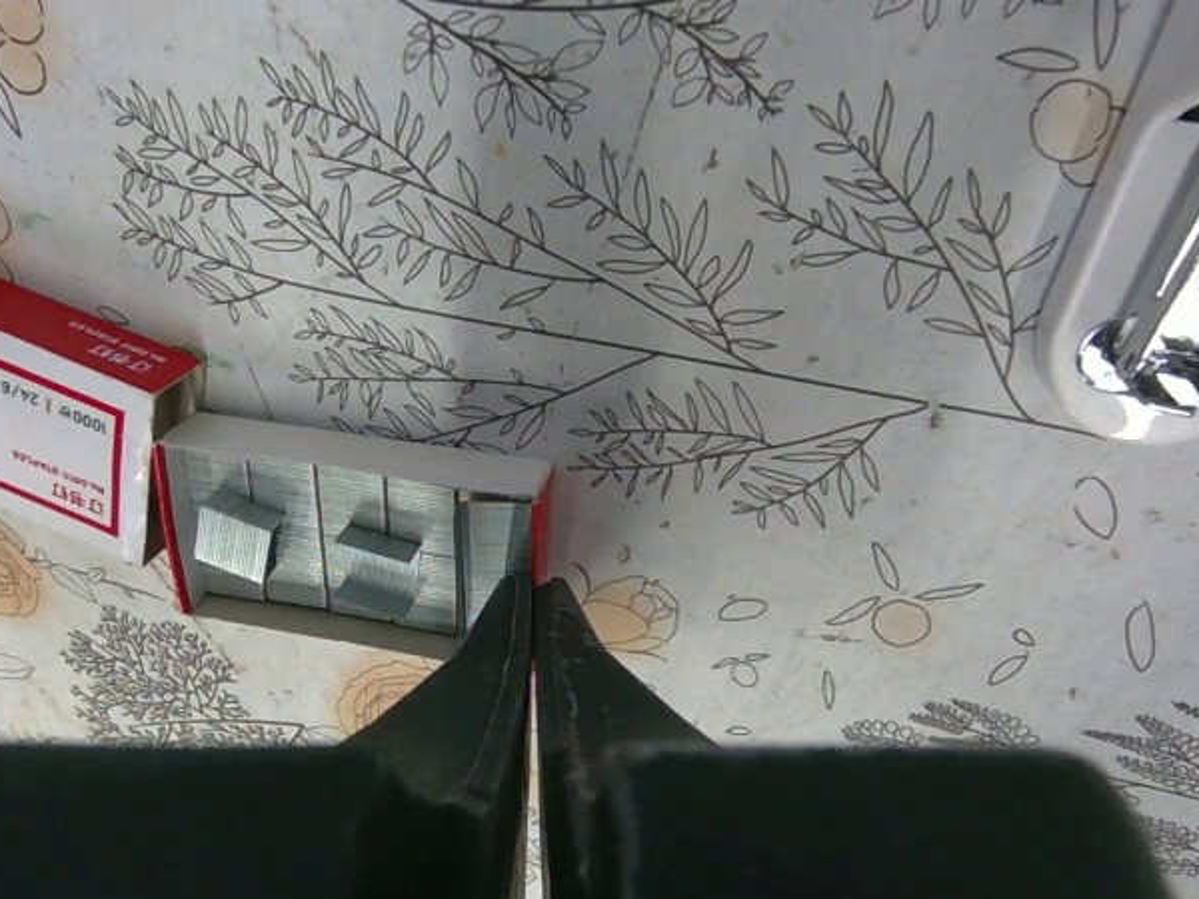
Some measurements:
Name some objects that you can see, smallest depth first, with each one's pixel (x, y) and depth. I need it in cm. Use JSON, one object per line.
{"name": "silver staple strip", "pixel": [236, 534], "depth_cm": 15.0}
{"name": "silver staple strip", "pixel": [382, 572], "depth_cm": 15.0}

